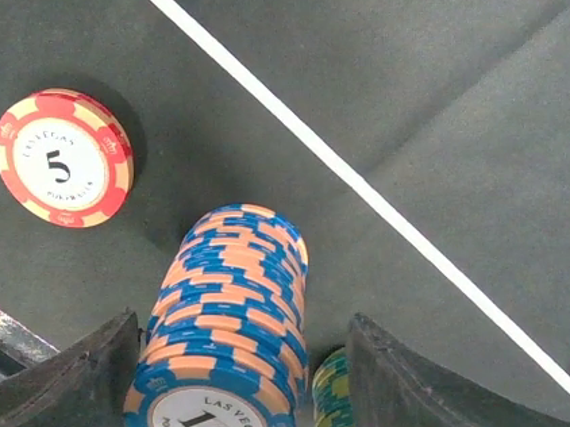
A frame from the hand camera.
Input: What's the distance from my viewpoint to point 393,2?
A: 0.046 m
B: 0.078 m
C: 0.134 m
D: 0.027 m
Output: C
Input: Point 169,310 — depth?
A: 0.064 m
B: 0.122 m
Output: B
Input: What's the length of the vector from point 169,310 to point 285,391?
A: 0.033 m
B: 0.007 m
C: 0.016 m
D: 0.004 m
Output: A
